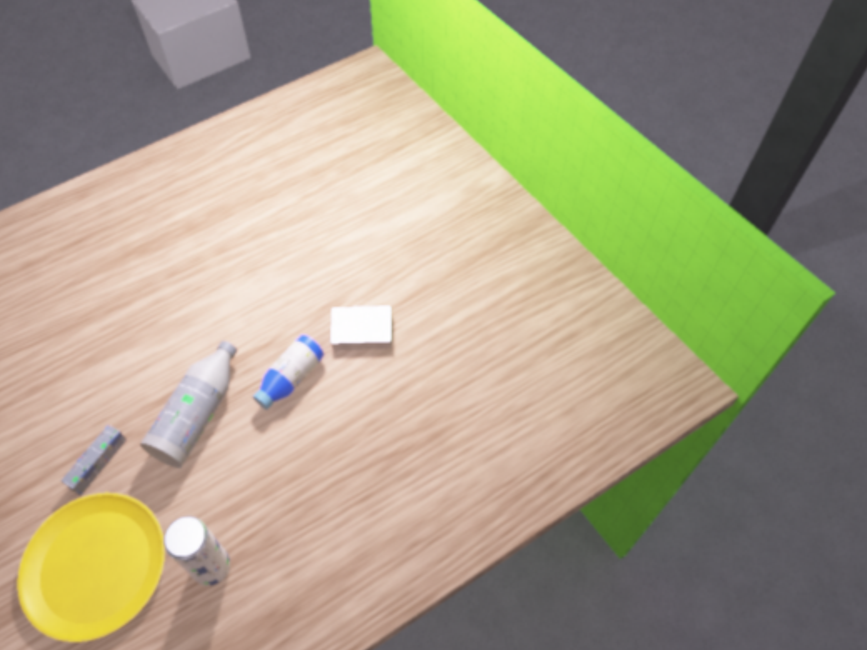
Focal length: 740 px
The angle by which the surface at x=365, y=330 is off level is 0 degrees.
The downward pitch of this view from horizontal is 57 degrees.
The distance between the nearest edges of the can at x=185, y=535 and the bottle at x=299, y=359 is 20.6 cm.
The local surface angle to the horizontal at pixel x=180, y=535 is 0 degrees.
